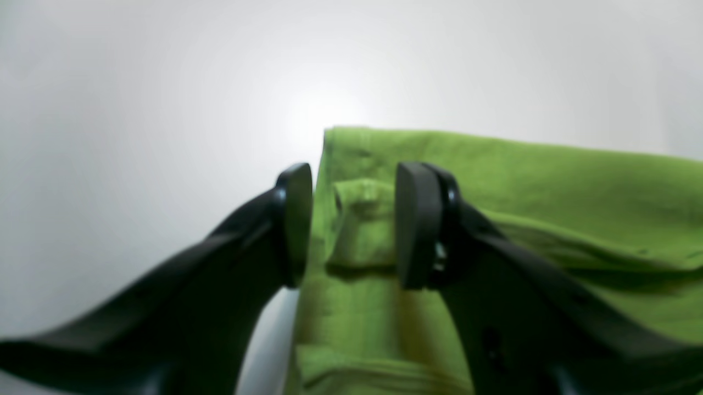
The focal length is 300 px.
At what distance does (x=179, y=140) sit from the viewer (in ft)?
0.565

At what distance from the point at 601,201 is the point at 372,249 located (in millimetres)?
127

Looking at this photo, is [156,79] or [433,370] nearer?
[433,370]

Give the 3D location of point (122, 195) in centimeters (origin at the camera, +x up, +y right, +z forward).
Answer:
(0.3, -12.9, 16.3)

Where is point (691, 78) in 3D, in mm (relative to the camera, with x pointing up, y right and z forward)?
(84, 229, 199)

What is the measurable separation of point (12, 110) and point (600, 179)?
1.118 feet

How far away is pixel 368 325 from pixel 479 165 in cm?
9.6

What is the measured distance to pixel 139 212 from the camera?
16.1cm

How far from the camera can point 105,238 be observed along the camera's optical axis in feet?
0.512

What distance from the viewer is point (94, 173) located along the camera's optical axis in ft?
0.542

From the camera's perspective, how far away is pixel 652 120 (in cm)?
18.8

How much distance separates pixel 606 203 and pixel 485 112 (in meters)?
0.082

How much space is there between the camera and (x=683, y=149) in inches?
7.23

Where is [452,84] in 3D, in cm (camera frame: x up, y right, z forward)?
(7.4, 6.0, 19.0)

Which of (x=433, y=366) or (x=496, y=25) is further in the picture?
(x=496, y=25)

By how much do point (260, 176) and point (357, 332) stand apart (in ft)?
0.320

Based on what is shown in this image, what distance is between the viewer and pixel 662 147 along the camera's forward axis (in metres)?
0.183

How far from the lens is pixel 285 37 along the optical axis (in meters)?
0.195

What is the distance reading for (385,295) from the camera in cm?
14.0

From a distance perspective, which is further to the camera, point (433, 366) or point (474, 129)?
point (474, 129)

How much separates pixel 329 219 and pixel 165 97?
0.426ft
